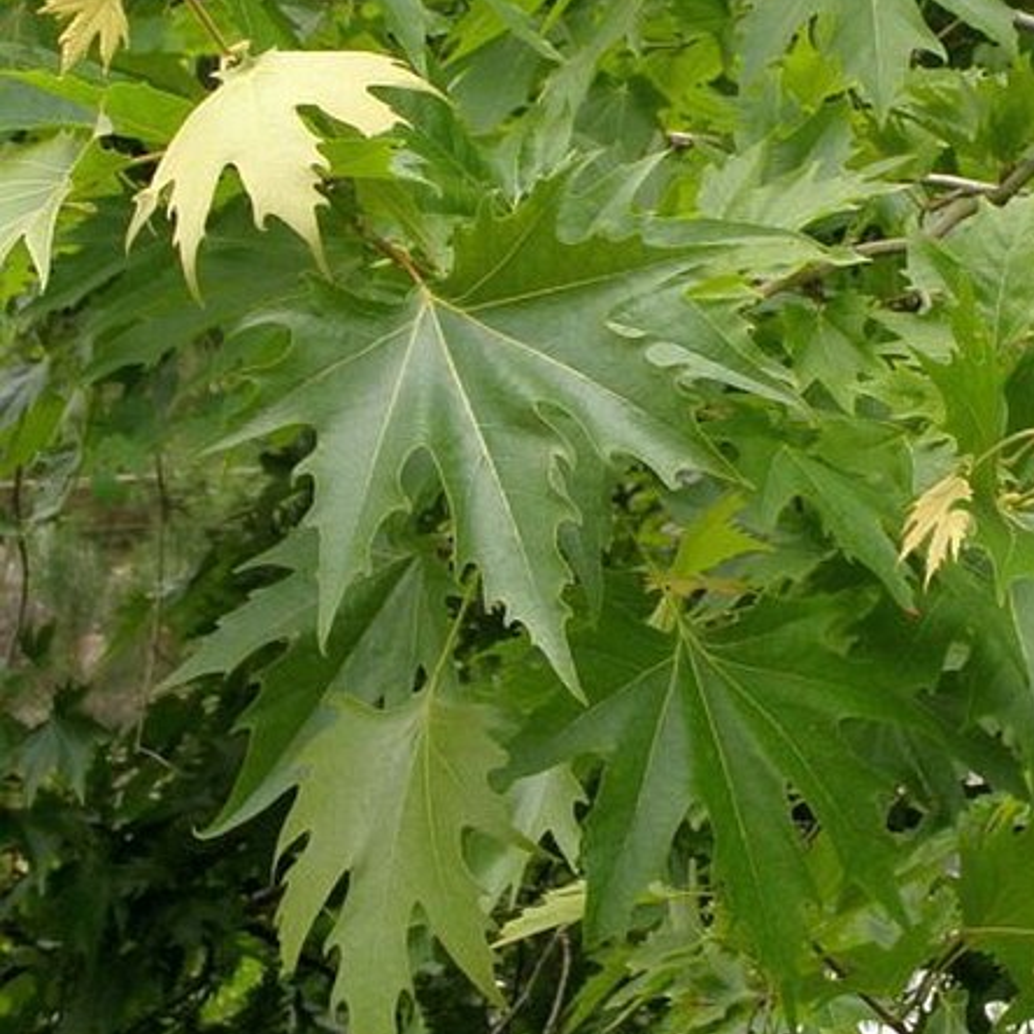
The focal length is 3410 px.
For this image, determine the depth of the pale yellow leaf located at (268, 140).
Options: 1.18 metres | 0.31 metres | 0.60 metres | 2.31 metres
1.18 metres

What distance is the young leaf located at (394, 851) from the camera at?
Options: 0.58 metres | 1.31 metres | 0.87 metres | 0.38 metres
1.31 metres

